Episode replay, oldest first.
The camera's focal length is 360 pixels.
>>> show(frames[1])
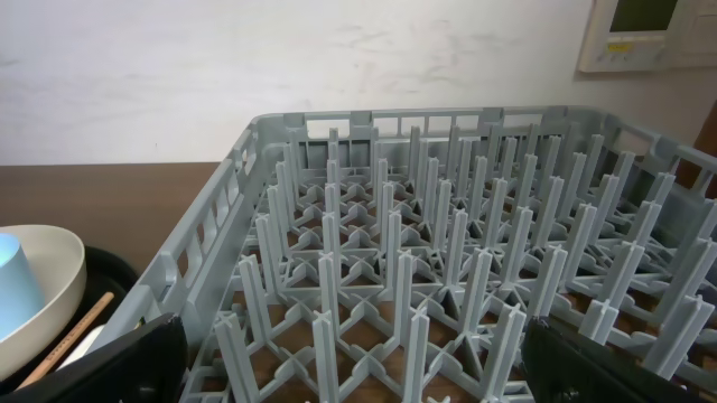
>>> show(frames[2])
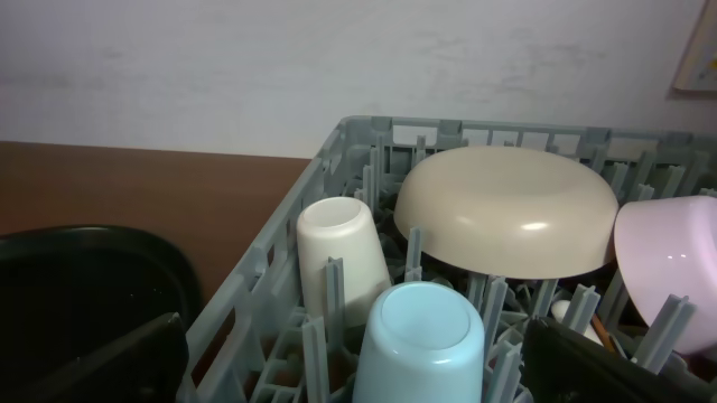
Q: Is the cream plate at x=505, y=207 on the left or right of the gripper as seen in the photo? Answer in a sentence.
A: I'd say right.
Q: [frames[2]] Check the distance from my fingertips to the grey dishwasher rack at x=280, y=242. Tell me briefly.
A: About 192 millimeters.
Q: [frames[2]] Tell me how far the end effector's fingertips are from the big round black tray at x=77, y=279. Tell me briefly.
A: Close to 396 millimeters.
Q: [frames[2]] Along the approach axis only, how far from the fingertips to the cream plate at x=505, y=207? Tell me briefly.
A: 188 millimeters along the approach axis.
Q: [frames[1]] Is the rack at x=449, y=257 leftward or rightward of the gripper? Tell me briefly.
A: Hmm, right.
